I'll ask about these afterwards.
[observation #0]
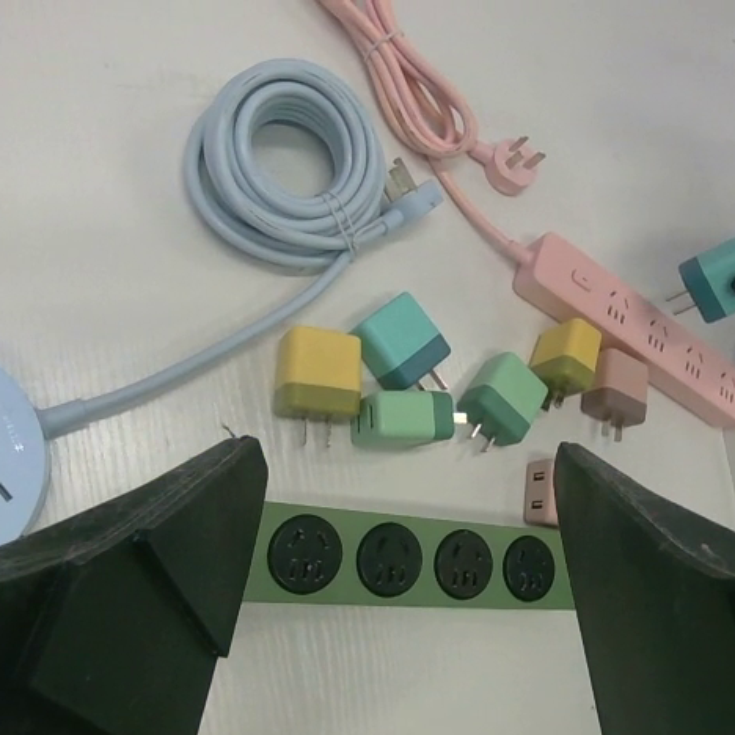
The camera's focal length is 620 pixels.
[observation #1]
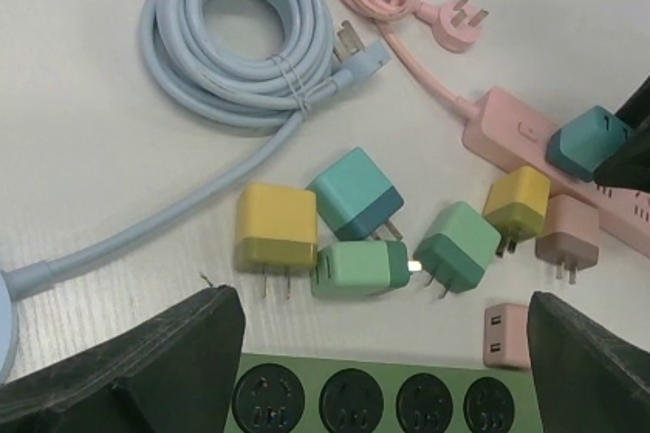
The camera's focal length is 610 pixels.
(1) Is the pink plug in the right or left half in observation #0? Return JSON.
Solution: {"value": "right"}
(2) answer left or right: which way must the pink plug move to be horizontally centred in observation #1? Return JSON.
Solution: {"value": "left"}
